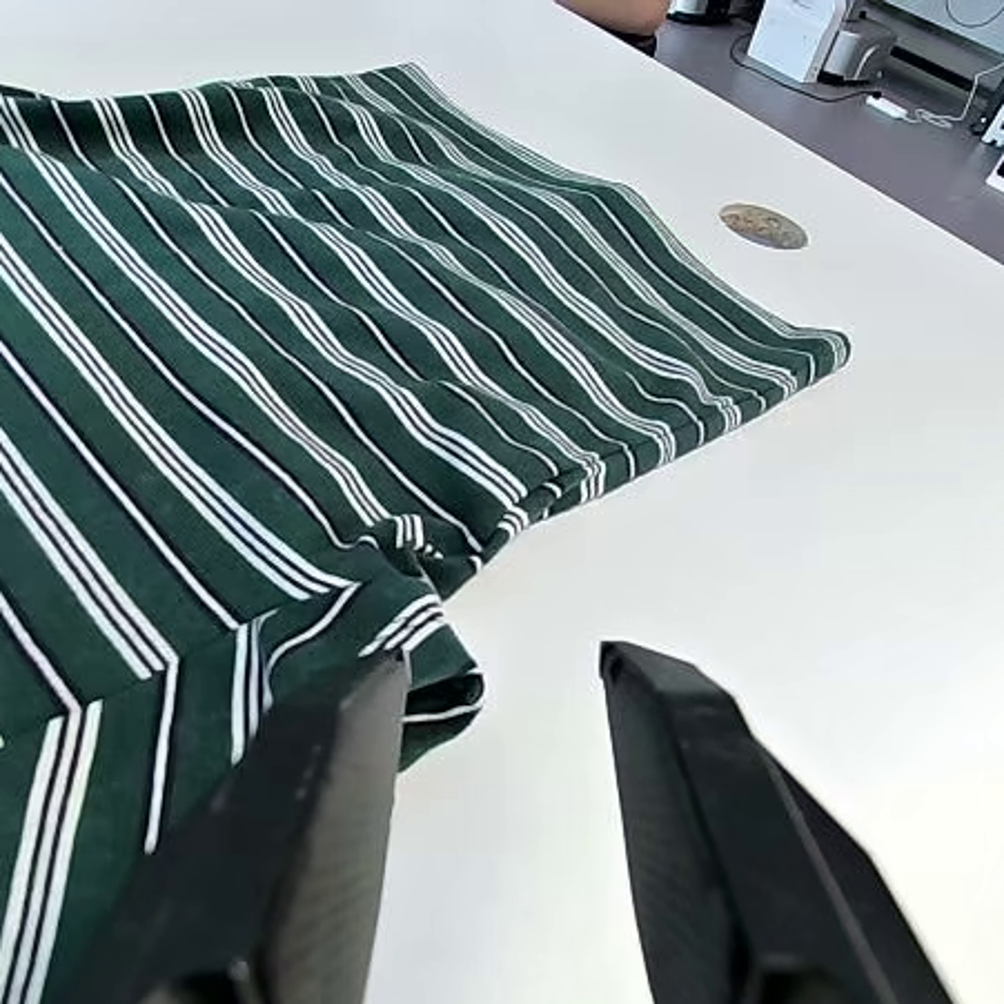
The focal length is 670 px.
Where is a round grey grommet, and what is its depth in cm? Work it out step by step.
Location: (762, 228)
Edge pixels: (720, 214), (806, 238)
Span in the image = √((806 - 720)² + (238 - 214)²) = 89 px
Physical span ≈ 4.9 cm
Depth = focal length × physical span / span in the image = 670 × 4.9 / 89 = 36.9 cm
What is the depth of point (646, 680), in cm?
8.2
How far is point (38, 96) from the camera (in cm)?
28.8
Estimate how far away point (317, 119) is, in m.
0.34
